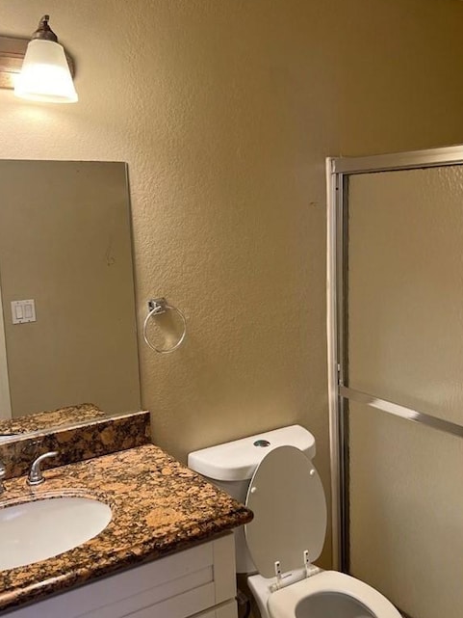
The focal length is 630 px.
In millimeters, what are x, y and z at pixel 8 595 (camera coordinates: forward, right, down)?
(1143, -405, 518)

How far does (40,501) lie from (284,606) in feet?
2.46

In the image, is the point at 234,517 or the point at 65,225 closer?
the point at 234,517

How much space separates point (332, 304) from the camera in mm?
2266

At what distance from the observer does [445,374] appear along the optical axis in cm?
198

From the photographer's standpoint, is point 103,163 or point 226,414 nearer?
point 103,163

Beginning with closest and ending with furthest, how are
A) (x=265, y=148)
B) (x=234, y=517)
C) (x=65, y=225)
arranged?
1. (x=234, y=517)
2. (x=65, y=225)
3. (x=265, y=148)

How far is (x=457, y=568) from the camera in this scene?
201 cm

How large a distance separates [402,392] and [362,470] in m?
0.38

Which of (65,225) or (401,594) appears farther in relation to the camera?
(401,594)

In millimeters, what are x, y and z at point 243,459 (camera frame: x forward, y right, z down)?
(1923, 36, 461)

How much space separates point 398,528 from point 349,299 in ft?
2.75

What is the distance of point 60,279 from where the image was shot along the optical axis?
173 cm

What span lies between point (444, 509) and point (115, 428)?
1103 mm

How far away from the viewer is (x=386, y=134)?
7.60 feet

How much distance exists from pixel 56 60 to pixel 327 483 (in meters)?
1.71

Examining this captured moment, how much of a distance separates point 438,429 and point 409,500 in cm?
32

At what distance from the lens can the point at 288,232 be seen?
214 cm

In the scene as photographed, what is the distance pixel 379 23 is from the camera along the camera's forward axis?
2.23 metres

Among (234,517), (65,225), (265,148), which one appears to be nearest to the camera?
(234,517)

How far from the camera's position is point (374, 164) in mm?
2073

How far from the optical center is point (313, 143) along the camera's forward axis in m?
2.15

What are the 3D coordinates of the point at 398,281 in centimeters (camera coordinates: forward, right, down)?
(213, 57, -10)
